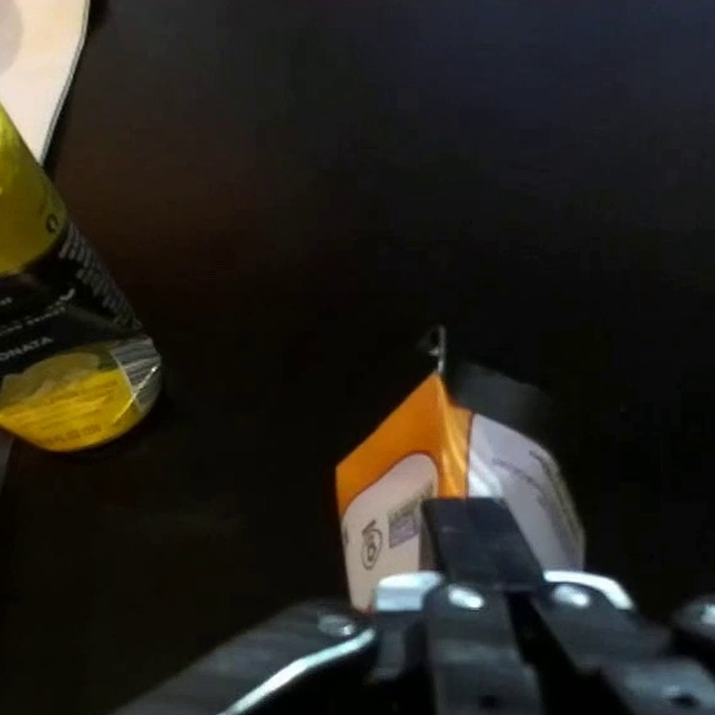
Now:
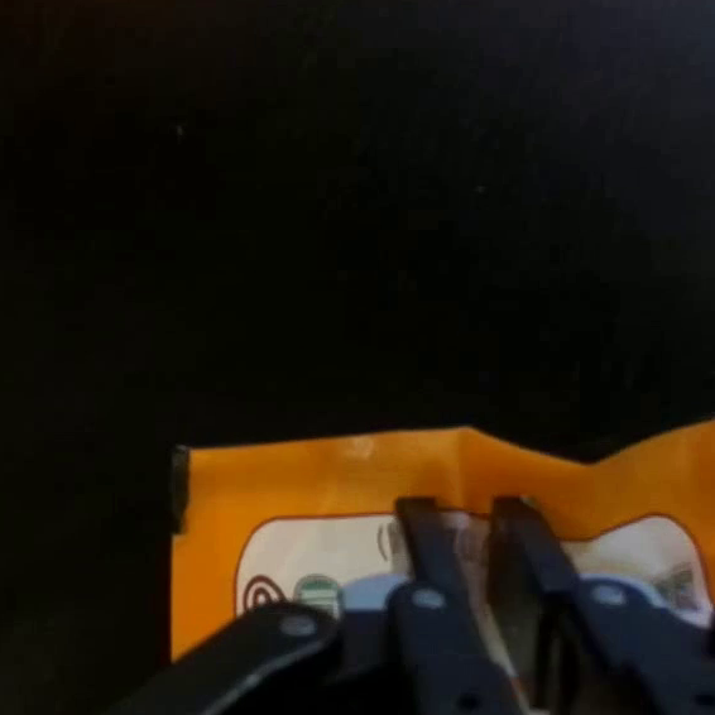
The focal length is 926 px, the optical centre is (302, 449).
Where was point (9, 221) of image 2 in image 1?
[279, 519]
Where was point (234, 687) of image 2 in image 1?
on the gripper
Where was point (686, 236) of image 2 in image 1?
out of view
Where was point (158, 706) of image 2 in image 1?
on the gripper
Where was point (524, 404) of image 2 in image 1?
out of view
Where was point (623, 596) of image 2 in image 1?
on the gripper
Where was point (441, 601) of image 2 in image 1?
on the gripper
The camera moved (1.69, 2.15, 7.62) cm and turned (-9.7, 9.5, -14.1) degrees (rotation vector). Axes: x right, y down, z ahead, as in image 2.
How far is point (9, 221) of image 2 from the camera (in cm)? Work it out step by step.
Same point in image 1: (279, 519)
Lens distortion: small
With the camera's turn undone = (279, 519) rotated by (9.7, -9.5, 14.1) degrees = (127, 336)
Parallax in x = 127 − 9 = 118 px
Pixels from centre = 127 − 302 = -175 px
Depth = (focal length × move right − pixels from centre × move ahead) ÷ parallax = (926 × 1.69 − (-175) × 7.62) ÷ 118 = (1564.94 − (-1333.5)) ÷ 118 = 2898.44 ÷ 118 = 24.6 cm
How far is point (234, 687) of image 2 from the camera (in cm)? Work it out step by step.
Same point in image 1: it moves with the camera, so can't triangulate
Depth ≈ 10.6 cm
